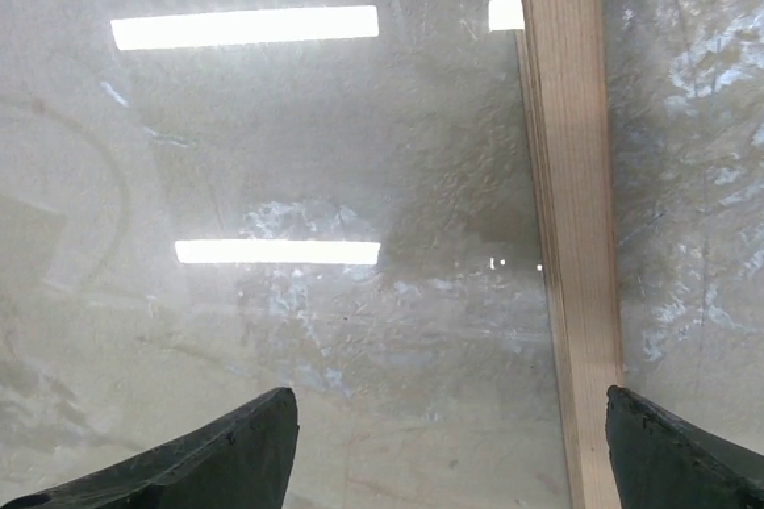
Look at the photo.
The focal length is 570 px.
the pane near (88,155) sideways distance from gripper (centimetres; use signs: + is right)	-11
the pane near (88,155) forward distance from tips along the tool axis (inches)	3
